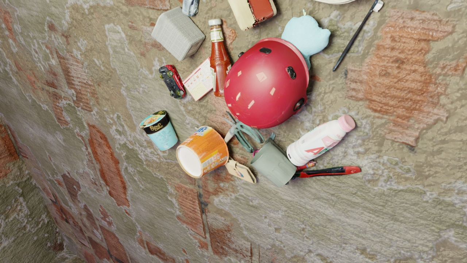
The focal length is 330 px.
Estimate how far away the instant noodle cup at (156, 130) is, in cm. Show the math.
Edges: (150, 114), (168, 149)
Actual span ≈ 14.2 cm
Span in the image = √((168 - 150)² + (149 - 114)²) = 39 px
Distance = focal length · actual span / span in the image = 330 · 14.2 / 39 = 120.2 cm
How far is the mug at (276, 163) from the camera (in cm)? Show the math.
Edges: (261, 147), (293, 176)
Actual span ≈ 12.0 cm
Span in the image = √((293 - 261)² + (176 - 147)²) = 43 px
Distance = focal length · actual span / span in the image = 330 · 12.0 / 43 = 92.1 cm
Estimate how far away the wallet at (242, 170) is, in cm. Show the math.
Edges: (225, 164), (256, 180)
Actual span ≈ 11.6 cm
Span in the image = √((256 - 225)² + (180 - 164)²) = 35 px
Distance = focal length · actual span / span in the image = 330 · 11.6 / 35 = 109.4 cm
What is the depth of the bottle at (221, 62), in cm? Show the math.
Edges: (218, 18), (222, 97)
Actual span ≈ 21.4 cm
Span in the image = √((222 - 218)² + (97 - 18)²) = 79 px
Distance = focal length · actual span / span in the image = 330 · 21.4 / 79 = 89.4 cm
